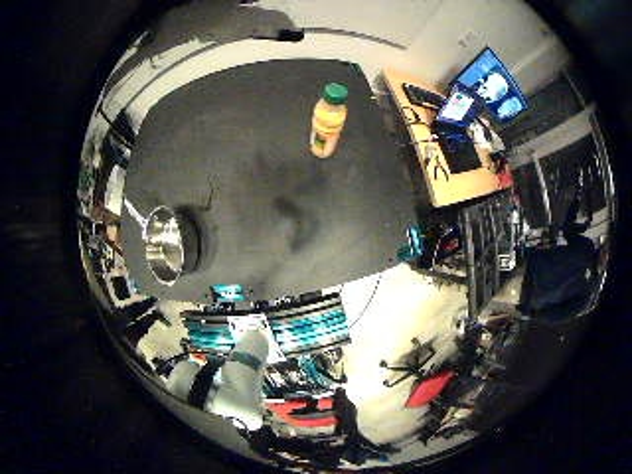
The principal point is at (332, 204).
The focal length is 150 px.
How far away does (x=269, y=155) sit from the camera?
37.0 cm

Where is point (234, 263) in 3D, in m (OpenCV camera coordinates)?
(-0.257, 0.147, 0.289)

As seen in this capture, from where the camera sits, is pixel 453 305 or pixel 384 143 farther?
pixel 453 305

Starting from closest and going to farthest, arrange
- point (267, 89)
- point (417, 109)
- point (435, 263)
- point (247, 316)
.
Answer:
1. point (247, 316)
2. point (267, 89)
3. point (417, 109)
4. point (435, 263)

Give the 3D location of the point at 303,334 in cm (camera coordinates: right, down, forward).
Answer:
(-12.2, 41.0, 35.4)

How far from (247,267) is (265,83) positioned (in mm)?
613

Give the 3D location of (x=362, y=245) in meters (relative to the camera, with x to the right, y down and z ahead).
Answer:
(0.050, 0.113, 0.371)

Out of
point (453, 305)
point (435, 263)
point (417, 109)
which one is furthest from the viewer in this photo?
point (453, 305)

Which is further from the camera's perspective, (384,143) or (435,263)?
(435,263)

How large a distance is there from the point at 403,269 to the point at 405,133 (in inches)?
46.99

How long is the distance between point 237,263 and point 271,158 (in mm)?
277

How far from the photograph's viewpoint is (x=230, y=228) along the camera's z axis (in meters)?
0.31

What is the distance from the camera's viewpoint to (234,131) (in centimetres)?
36.1

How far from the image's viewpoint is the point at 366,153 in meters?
0.44

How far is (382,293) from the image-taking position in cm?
113.0

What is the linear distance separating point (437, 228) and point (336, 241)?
45.25 inches

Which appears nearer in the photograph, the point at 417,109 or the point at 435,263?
the point at 417,109

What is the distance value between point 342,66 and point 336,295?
0.93 m

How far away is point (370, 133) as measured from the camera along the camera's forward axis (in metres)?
0.46

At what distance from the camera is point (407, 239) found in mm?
407

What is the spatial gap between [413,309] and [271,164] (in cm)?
164.8

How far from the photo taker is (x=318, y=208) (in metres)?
0.37

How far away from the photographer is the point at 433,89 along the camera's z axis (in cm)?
73.0
